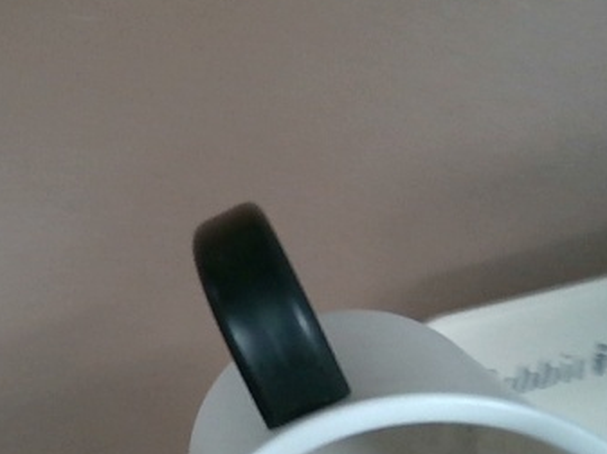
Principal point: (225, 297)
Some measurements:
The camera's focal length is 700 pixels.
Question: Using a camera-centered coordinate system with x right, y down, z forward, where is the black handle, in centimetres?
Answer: (0.7, 0.3, 11.4)

